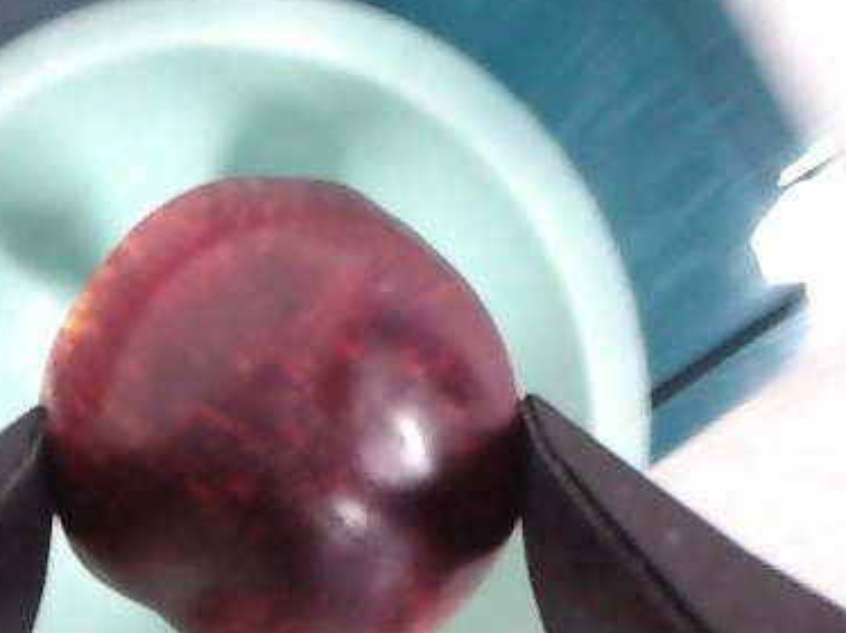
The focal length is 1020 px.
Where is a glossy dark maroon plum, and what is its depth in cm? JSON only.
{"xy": [286, 489], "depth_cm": 10.0}
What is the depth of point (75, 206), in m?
0.197
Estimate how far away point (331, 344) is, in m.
0.105
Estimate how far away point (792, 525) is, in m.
0.230
